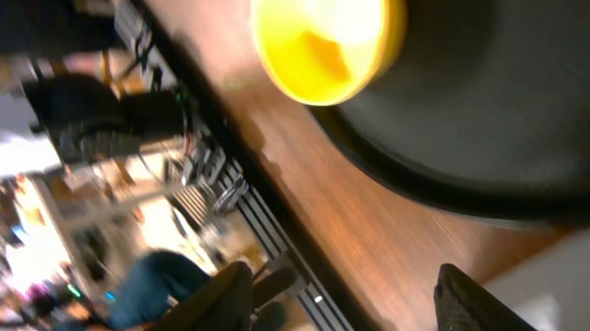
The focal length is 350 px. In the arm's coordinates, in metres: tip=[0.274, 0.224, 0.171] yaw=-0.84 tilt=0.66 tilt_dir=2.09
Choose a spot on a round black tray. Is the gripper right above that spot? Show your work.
Round black tray: pixel (521, 121)
Going straight down, the gripper lands at: (507, 141)
Offset right in the picture ≈ 0.006 m
Offset up in the picture ≈ 0.015 m
Picture right, in the arm's axes = (cos(yaw), sin(yaw)) = (cos(-0.84), sin(-0.84)) = (0.667, -0.745)
Picture up, in the arm's axes = (-sin(yaw), cos(yaw)) = (0.745, 0.667)
Move = offset right × picture right + offset up × picture up = 0.006 × (0.667, -0.745) + 0.015 × (0.745, 0.667) = (0.015, 0.006) m
New position = tip + move = (0.274, 0.224) + (0.015, 0.006) = (0.289, 0.230) m
Length of the move = √(0.015² + 0.006²) = 0.016 m
Lined up (within 0.02 m)? 0.016 < 0.02, so yes
